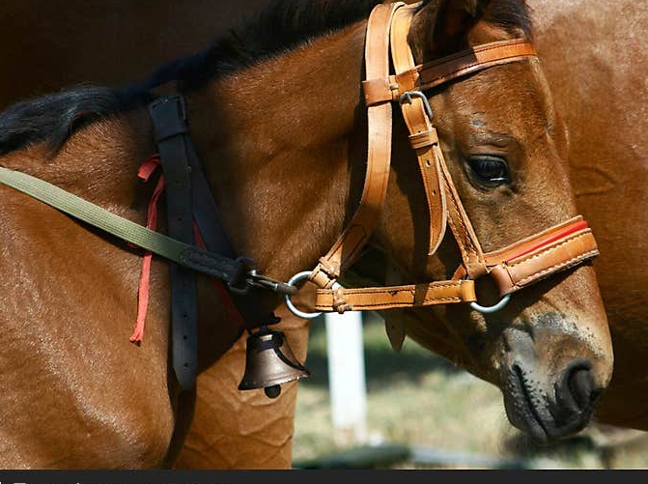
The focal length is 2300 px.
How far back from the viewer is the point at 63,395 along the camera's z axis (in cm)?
539

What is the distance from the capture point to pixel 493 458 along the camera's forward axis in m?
14.5

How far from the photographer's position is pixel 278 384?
5.96 m

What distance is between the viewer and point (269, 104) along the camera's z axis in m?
5.90

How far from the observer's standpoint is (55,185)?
580 cm

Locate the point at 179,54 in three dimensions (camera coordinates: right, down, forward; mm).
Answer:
(-466, -603, 7403)

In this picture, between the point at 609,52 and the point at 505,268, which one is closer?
the point at 505,268

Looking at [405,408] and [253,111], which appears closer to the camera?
[253,111]

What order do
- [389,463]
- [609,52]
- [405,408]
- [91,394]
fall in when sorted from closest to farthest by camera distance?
[91,394] → [609,52] → [389,463] → [405,408]

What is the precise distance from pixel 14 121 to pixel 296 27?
779 millimetres

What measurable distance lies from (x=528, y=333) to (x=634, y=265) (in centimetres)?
120

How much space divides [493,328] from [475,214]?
324 mm

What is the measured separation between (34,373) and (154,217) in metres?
0.63

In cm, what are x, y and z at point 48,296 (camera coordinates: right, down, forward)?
(-66, 13, 549)

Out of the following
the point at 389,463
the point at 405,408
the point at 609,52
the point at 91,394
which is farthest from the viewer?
the point at 405,408

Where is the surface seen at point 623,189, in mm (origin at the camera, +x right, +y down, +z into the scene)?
(892, -155, 6840)

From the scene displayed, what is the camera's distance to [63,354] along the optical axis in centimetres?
541

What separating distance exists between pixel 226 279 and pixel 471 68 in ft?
2.64

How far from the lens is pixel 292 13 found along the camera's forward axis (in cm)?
609

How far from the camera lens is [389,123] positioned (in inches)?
220

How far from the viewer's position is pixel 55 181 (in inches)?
230

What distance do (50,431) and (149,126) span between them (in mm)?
954
